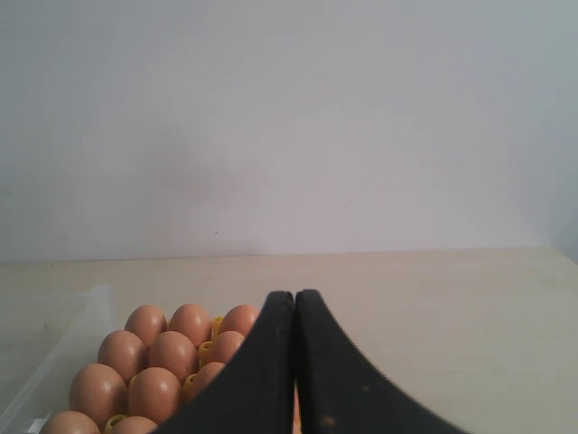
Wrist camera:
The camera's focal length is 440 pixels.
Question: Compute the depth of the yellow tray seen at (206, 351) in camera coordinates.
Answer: 42.0 centimetres.

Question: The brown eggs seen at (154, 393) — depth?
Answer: 34.3 centimetres.

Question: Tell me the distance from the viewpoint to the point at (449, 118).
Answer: 65.0 centimetres.

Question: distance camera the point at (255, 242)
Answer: 72.6 centimetres.

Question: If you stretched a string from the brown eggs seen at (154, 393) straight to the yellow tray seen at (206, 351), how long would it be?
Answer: 8.1 centimetres.

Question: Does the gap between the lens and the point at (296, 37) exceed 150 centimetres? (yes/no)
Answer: No.

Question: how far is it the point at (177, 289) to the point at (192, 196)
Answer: 14.8 centimetres.

